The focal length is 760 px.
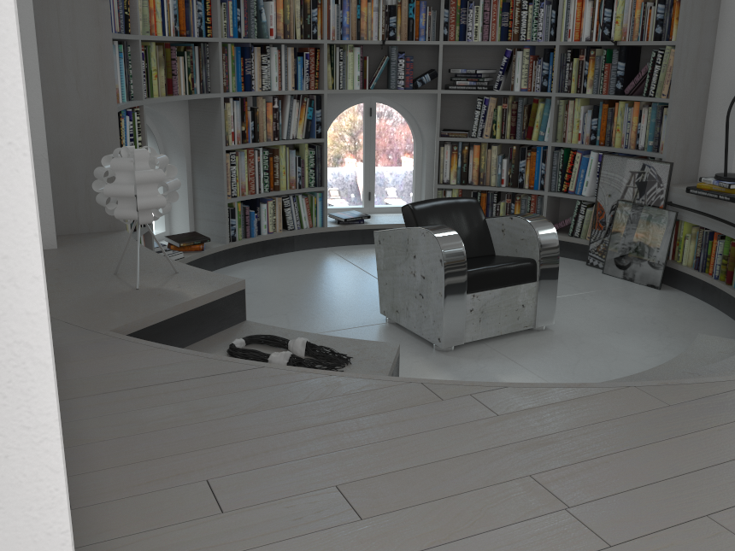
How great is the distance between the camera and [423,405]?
1974mm

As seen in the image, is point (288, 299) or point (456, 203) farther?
point (288, 299)

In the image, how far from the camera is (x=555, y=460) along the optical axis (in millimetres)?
1718

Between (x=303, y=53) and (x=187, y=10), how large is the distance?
109cm

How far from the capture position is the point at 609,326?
457cm

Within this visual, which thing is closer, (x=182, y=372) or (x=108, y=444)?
(x=108, y=444)

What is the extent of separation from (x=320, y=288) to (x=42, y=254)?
426cm

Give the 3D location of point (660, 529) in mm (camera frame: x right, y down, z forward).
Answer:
(564, 489, 1480)

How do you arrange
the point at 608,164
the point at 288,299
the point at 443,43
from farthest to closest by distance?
1. the point at 443,43
2. the point at 608,164
3. the point at 288,299

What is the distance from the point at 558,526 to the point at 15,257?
3.60ft

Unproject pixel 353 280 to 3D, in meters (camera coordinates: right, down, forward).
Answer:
(-0.10, 0.04, 5.41)

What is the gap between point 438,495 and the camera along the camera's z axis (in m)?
1.58

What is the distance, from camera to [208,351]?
9.02 ft

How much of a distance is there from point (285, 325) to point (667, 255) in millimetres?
2690

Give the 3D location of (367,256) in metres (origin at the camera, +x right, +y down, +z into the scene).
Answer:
(0.00, -0.15, 6.04)

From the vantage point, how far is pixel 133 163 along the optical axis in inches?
117

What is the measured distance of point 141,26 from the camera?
4.55 metres

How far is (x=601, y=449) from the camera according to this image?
5.81ft

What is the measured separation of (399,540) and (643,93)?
186 inches

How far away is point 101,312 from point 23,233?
1762mm

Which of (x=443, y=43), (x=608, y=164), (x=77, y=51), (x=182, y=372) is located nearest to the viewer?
(x=182, y=372)

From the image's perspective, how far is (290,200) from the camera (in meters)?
6.07

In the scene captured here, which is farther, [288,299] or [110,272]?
[288,299]
